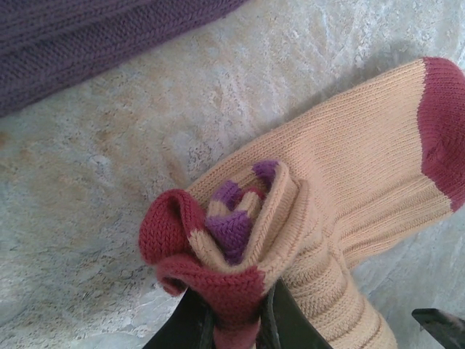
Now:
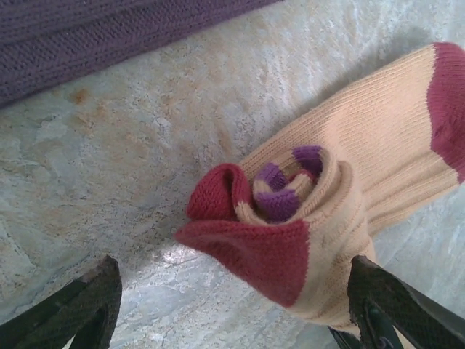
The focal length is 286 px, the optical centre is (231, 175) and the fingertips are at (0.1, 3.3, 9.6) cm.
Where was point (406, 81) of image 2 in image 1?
[393, 97]
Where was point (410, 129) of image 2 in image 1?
[398, 149]
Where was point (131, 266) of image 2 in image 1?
[78, 315]
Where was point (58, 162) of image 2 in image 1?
out of view
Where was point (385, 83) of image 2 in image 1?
[368, 98]
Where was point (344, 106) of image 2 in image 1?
[321, 121]
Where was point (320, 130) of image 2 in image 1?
[290, 146]
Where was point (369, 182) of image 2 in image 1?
[349, 205]
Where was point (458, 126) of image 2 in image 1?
[452, 149]
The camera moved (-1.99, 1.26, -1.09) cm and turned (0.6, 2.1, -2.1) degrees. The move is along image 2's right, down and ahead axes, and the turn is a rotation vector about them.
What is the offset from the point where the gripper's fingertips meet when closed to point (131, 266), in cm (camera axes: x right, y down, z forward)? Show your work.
Same point in image 1: (78, 315)
Lens distortion: small
Without the rotation = (78, 315) rotated by (-0.6, -2.1, 2.1) degrees = (58, 316)
Parallax in x = 58 - 131 = -73 px
Pixels from centre = 58 - 231 = -173 px
Depth = (focal length × move right - pixels from centre × move ahead) / parallax = (286 × (-1.99) - (-173) × (-1.09)) / (-73) = (-569.14 - 188.57) / (-73) = -757.71 / (-73) = 10.4 cm
Right of the camera = (x - centre x) × depth / focal length = (131 - 231) × 10.4 / 286 = -3.6 cm
Down from the camera = (y - centre y) × depth / focal length = (266 - 175) × 10.4 / 286 = 3.3 cm
From the fingertips = (right, down, depth) - fingertips = (-3.6, 3.3, 10.4) - (0.1, 3.3, 9.6) = (-3.7, 0.0, 0.8) cm
Would closing now pinch that exact spot? maybe
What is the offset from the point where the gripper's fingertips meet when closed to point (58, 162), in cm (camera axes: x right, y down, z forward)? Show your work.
Same point in image 1: out of view, so can't triangulate
Estimated depth ≈ 8.6 cm
Right of the camera = (x - centre x) × depth / focal length = (58 - 231) × 8.6 / 286 = -5.2 cm
Down from the camera = (y - centre y) × depth / focal length = (162 - 175) × 8.6 / 286 = -0.4 cm
From the fingertips = (right, down, depth) - fingertips = (-5.2, -0.4, 8.6) - (0.1, 3.3, 9.6) = (-5.3, -3.7, -1.0) cm
Would closing now pinch that exact spot? no
